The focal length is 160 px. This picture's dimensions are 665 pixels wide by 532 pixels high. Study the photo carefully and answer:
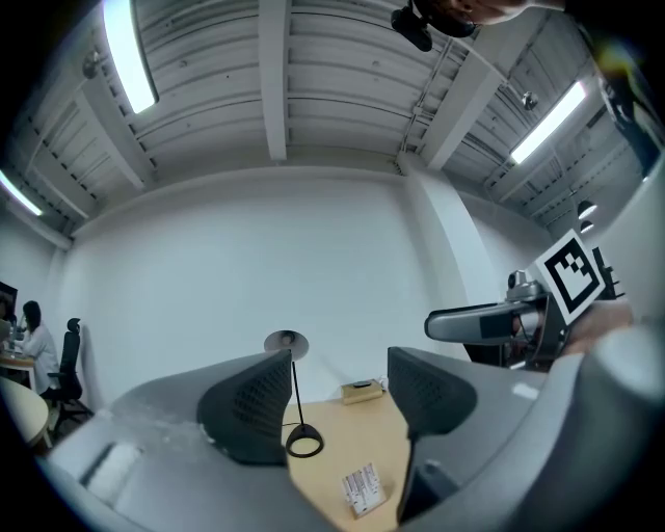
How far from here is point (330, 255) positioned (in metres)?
1.123

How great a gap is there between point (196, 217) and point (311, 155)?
1.222 metres

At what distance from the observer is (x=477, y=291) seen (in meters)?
0.945

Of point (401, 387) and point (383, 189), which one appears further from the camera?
point (383, 189)

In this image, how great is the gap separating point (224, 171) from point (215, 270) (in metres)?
0.963

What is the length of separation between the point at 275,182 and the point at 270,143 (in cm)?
34.8

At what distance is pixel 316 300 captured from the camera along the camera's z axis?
99.8 cm

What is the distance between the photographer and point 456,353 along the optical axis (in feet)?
3.115

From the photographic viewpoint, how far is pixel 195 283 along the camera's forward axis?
90.0 cm

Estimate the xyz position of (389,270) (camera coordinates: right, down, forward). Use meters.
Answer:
(0.393, 0.007, 1.155)

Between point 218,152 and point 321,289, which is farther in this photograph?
point 218,152

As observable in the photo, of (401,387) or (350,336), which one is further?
(350,336)

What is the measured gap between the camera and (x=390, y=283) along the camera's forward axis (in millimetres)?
1122

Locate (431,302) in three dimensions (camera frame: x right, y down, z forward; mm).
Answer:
(747, 262, 1122)

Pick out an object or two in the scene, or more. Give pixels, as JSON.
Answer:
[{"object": "stand", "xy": [362, 487]}]

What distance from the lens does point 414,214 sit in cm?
141.6

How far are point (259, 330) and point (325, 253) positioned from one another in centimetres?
68.5

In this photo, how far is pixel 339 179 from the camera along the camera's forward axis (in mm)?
1422
